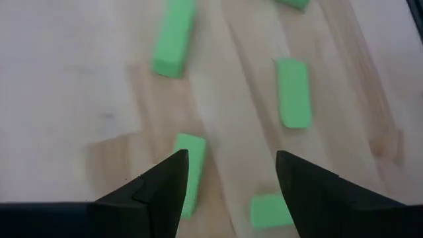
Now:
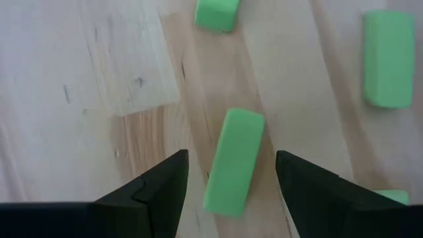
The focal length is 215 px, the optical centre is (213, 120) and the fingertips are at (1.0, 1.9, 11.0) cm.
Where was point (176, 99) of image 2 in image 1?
[138, 129]
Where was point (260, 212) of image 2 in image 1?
[207, 217]
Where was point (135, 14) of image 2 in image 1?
[104, 64]
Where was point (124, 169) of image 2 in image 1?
[97, 191]
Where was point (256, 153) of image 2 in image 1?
[200, 169]
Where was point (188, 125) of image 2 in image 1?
[149, 150]
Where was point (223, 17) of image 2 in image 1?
[172, 67]
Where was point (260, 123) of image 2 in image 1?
[203, 145]
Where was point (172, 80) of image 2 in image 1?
[134, 114]
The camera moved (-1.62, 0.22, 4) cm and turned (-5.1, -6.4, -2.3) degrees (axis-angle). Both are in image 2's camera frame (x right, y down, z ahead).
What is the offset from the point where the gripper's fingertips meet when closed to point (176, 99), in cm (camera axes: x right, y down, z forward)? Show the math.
In image 1: (138, 129)
Lens distortion: small
With the camera's turn undone = (138, 129) rotated by (5.1, 6.4, 2.3) degrees = (164, 107)
Shift in x = 164 - 176 = -12 px
Pixels from centre = 164 - 213 = -49 px
Depth = (focal length · move right - pixels from centre · move ahead) / shift = (215 · (-1.62) - (-49) · 4) / (-12) = (-348.3 - (-196)) / (-12) = -152.3 / (-12) = 12.7 cm
Right of the camera = (x - centre x) · depth / focal length = (176 - 213) · 12.7 / 215 = -2.2 cm
Down from the camera = (y - centre y) · depth / focal length = (99 - 120) · 12.7 / 215 = -1.2 cm
Offset = (right, down, depth) - fingertips = (-2.2, -1.2, 12.7) - (1.0, 1.9, 11.0) = (-3.2, -3.1, 1.7) cm
Would the fingertips close on that exact spot? no
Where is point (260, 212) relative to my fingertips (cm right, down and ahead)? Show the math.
In image 1: (207, 217)
Lens distortion: small
With the camera's turn undone = (207, 217) rotated by (5.1, 6.4, 2.3) degrees = (227, 195)
Shift in x = 227 - 260 = -33 px
Pixels from centre = 227 - 213 = 14 px
Depth = (focal length · move right - pixels from centre · move ahead) / shift = (215 · (-1.62) - 14 · 4) / (-33) = (-348.3 - 56) / (-33) = -404.3 / (-33) = 12.3 cm
Right of the camera = (x - centre x) · depth / focal length = (260 - 213) · 12.3 / 215 = 2.7 cm
Down from the camera = (y - centre y) · depth / focal length = (212 - 120) · 12.3 / 215 = 5.3 cm
Offset = (right, down, depth) - fingertips = (2.7, 5.3, 12.3) - (1.0, 1.9, 11.0) = (1.7, 3.4, 1.3) cm
Would the fingertips close on that exact spot? no
